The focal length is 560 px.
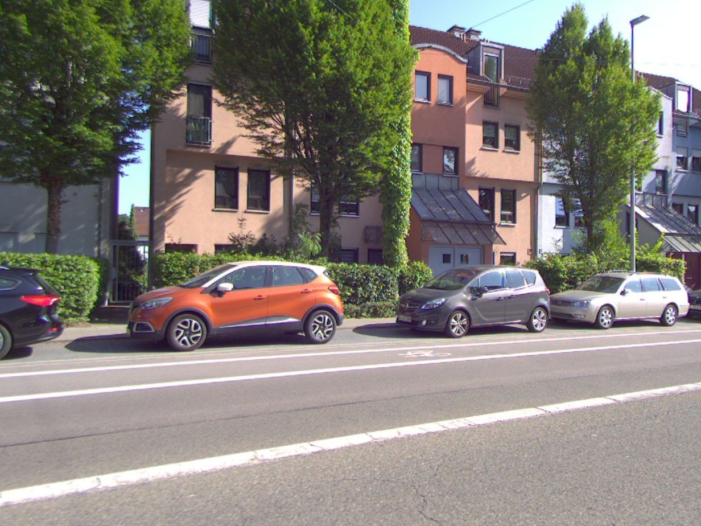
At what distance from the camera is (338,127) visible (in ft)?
47.4

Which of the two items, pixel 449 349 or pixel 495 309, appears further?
pixel 495 309

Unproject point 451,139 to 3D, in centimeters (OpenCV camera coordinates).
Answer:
(403, -475, 2215)

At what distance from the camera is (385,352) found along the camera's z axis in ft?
30.8

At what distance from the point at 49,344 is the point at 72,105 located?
504 cm

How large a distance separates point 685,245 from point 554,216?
23.8ft

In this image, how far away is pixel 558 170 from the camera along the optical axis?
20946mm

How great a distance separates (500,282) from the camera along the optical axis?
13.5m

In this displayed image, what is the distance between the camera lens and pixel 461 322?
41.6ft

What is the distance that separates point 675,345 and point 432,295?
480 centimetres

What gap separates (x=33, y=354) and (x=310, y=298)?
4.71m

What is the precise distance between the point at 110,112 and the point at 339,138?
5472mm

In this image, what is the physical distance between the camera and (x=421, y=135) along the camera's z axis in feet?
71.2

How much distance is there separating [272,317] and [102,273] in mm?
8119

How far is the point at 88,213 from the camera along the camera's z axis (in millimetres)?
18336

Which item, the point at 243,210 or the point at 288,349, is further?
the point at 243,210

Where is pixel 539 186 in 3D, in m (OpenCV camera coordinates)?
(8.55, -3.31, 24.90)

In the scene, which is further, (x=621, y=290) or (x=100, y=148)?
(x=621, y=290)

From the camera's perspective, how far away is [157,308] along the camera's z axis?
387 inches

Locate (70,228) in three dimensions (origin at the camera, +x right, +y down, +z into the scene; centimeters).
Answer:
(-884, -105, 1814)

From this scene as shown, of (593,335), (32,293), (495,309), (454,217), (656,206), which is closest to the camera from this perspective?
(32,293)

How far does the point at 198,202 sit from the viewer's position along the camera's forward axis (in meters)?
19.7

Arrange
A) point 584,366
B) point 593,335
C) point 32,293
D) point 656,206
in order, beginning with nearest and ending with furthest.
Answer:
point 584,366
point 32,293
point 593,335
point 656,206
